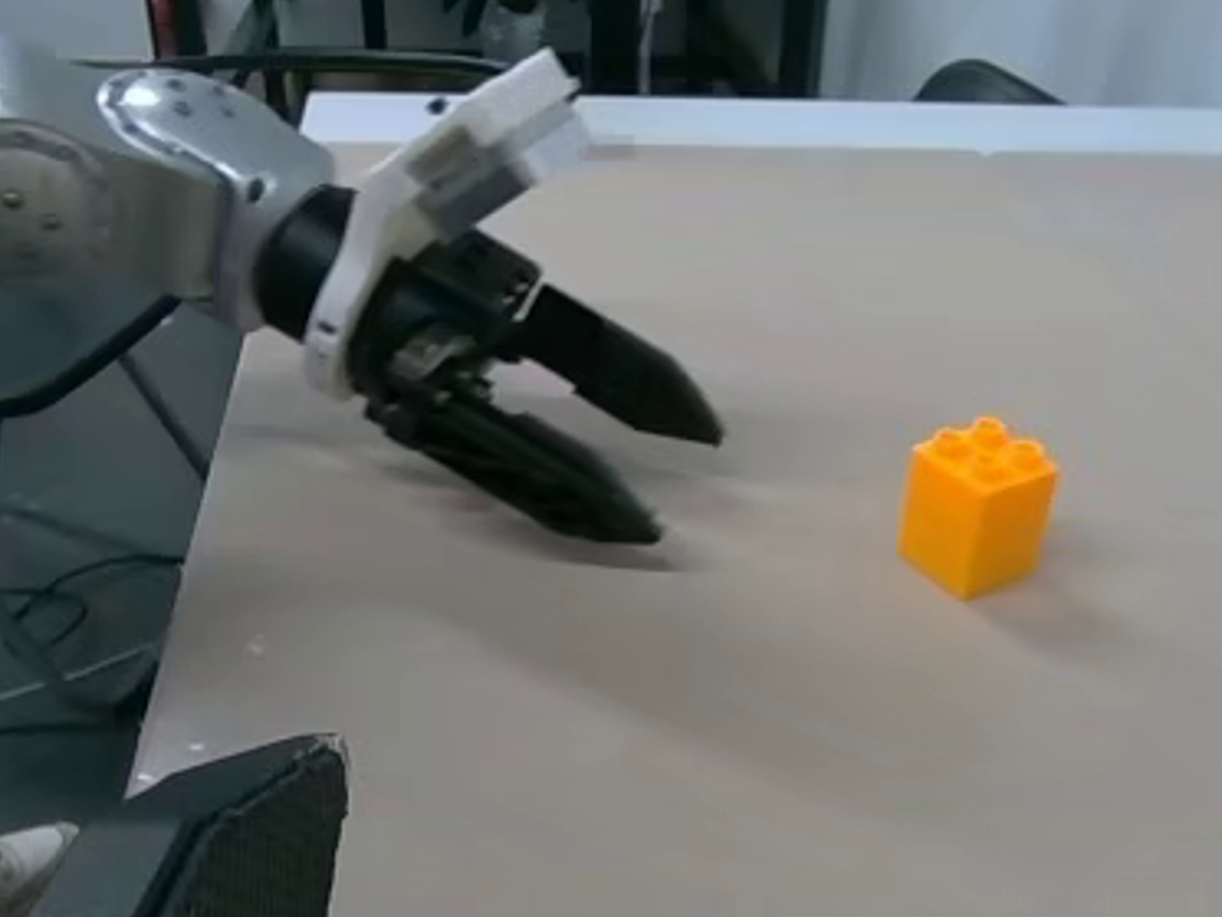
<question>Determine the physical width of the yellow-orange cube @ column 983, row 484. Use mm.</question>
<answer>40 mm.</answer>
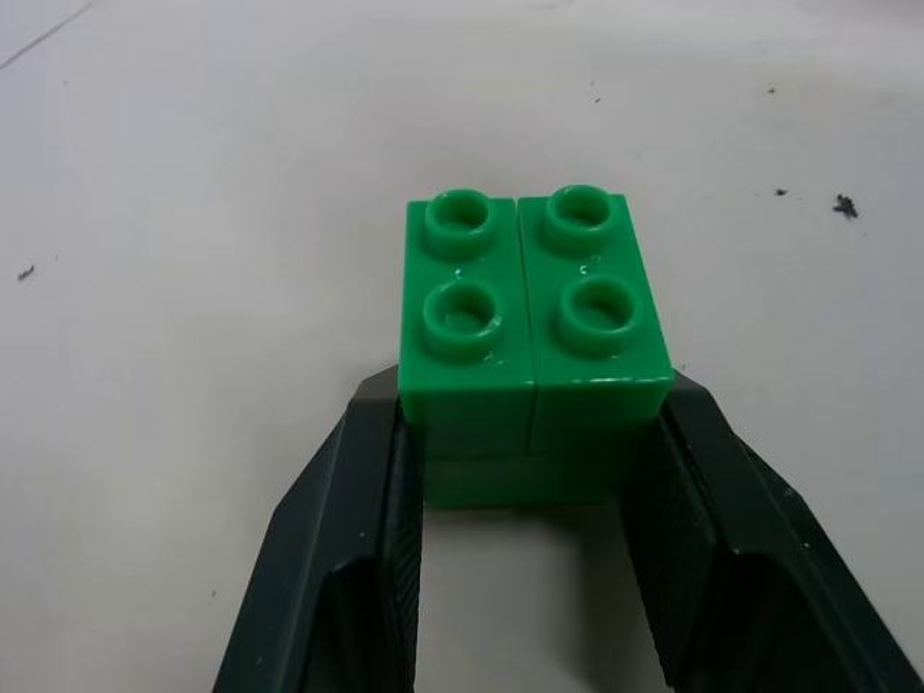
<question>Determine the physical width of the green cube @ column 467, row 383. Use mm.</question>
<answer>16 mm.</answer>
